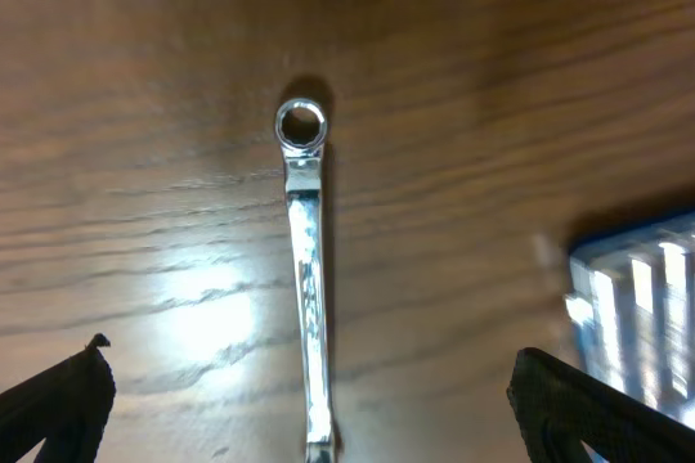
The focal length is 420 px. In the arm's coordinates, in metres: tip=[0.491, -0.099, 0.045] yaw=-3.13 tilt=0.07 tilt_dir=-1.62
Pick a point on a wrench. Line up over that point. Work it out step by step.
Wrench: pixel (305, 257)
Where the gripper would land: (307, 276)
Gap right in the picture: about -0.001 m
Gap up in the picture: about 0.007 m
Picture right, in the arm's axes = (cos(yaw), sin(yaw)) = (cos(-3.13), sin(-3.13)) = (-1.000, -0.012)
Picture up, in the arm's axes = (-sin(yaw), cos(yaw)) = (0.012, -1.000)
Move = gap right * picture right + gap up * picture up = -0.001 * (-1.000, -0.012) + 0.007 * (0.012, -1.000) = (0.001, -0.007) m
New position = tip + move = (0.491, -0.099) + (0.001, -0.007) = (0.492, -0.106) m
Distance to move = sqrt(0.001^2 + (-0.007)^2) = 0.007 m
Already lined up (within 0.02 m)? 0.007 < 0.02, so yes
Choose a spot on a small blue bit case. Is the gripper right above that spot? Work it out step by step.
Small blue bit case: pixel (654, 309)
Where the gripper would land: (307, 276)
Gap right in the picture: about 0.118 m
Gap up in the picture: about -0.008 m
Picture right, in the arm's axes = (cos(yaw), sin(yaw)) = (cos(-3.13), sin(-3.13)) = (-1.000, -0.012)
Picture up, in the arm's axes = (-sin(yaw), cos(yaw)) = (0.012, -1.000)
Move = gap right * picture right + gap up * picture up = 0.118 * (-1.000, -0.012) + (-0.008) * (0.012, -1.000) = (-0.118, 0.007) m
New position = tip + move = (0.491, -0.099) + (-0.118, 0.007) = (0.373, -0.092) m
Distance to move = sqrt((-0.118)^2 + 0.007^2) = 0.118 m
Lined up (within 0.02 m)? 0.118 >= 0.02, so no
